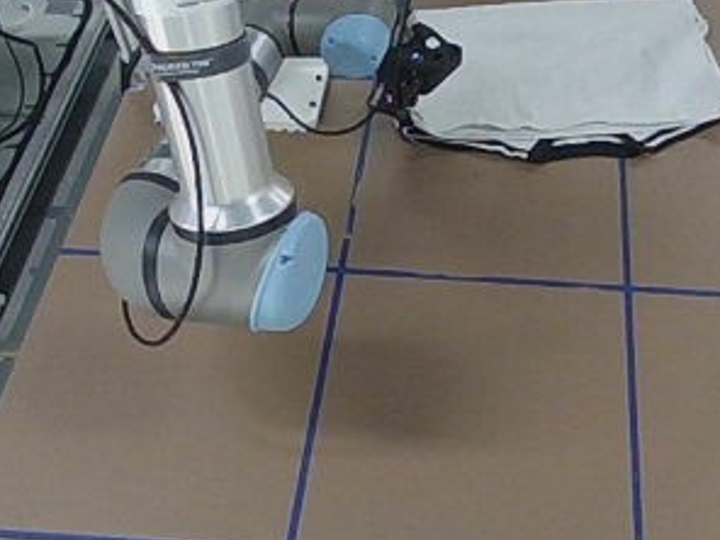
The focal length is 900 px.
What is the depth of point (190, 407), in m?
1.13
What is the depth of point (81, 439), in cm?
110.5
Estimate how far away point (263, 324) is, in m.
0.85
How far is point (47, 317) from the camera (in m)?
1.21
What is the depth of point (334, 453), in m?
1.09
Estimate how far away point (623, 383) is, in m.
1.15
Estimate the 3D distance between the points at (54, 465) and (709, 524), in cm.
78.3
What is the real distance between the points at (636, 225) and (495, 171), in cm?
22.8
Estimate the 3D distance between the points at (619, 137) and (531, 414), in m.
0.51
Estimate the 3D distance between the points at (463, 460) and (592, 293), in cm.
31.0
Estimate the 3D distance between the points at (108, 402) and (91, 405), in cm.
2.1
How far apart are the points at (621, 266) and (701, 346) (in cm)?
16.2
